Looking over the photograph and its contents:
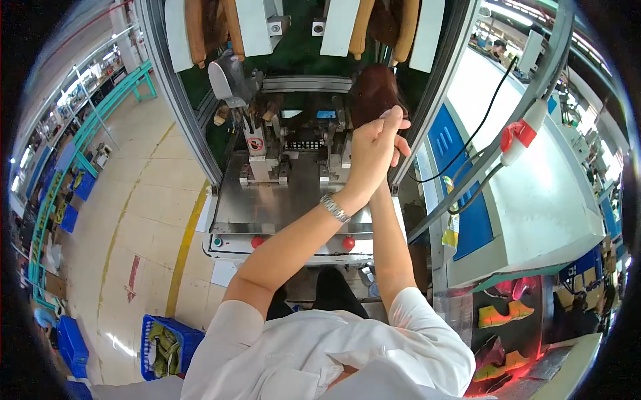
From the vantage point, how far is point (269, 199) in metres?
0.813

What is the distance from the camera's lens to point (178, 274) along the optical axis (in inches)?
51.81

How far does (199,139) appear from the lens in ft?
1.776

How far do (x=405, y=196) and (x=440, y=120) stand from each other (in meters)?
0.982

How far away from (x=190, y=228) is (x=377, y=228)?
1660 mm

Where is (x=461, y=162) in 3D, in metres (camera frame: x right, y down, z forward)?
(0.584, -0.174, 0.713)

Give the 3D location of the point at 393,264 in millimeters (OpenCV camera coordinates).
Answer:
(151, 133, 414)

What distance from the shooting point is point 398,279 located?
39.6cm

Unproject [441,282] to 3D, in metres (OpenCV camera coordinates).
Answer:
(0.504, 0.336, 0.725)

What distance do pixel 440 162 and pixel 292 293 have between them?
46.24 inches

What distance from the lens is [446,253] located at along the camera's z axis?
2.607 feet

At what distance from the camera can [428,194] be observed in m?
0.931

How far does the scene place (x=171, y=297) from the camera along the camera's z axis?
1219 mm

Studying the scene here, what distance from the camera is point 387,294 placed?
1.275ft

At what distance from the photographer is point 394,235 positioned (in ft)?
1.440

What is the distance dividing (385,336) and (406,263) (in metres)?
0.198
